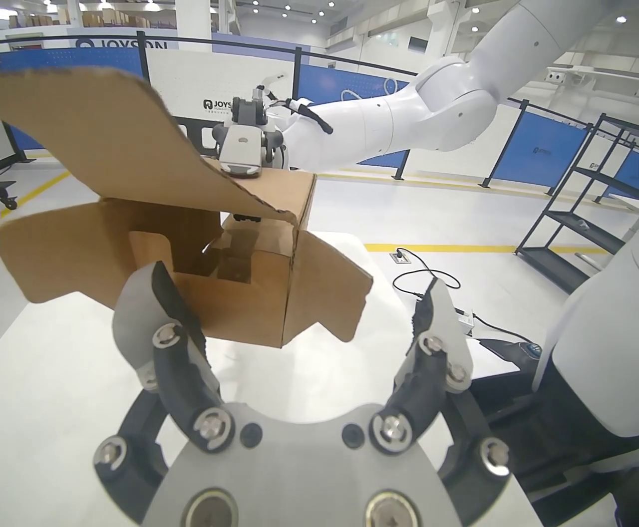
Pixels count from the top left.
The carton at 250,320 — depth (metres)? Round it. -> About 0.12 m from the camera.
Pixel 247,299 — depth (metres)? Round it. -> About 0.11 m from the camera.
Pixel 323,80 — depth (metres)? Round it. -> About 2.46 m from the camera.
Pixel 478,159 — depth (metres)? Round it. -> About 3.28 m from the camera.
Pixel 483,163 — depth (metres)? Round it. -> About 3.31 m from the camera.
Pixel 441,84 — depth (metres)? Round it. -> About 0.32 m from the camera.
